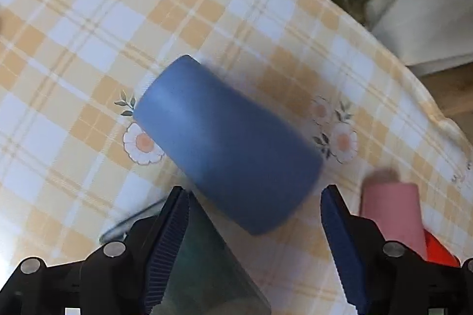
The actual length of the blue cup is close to 10cm.
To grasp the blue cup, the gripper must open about 6cm.
